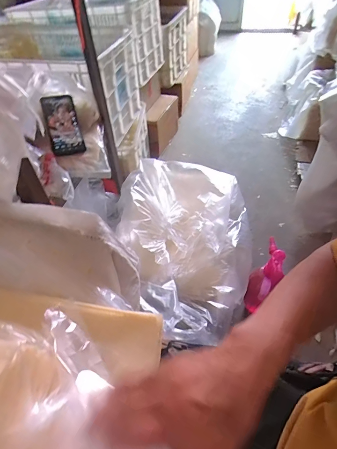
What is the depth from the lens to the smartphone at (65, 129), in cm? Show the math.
Opposite edges: (54, 95), (70, 155)
True size across the line of sight: about 14.7 cm
Apparent size = sqrt((70 - 54)^2 + (155 - 95)^2) = 62 px
Focal length: about 290 px
Depth = focal length * true size / apparent size = 290 * 14.7 / 62 = 68.8 cm
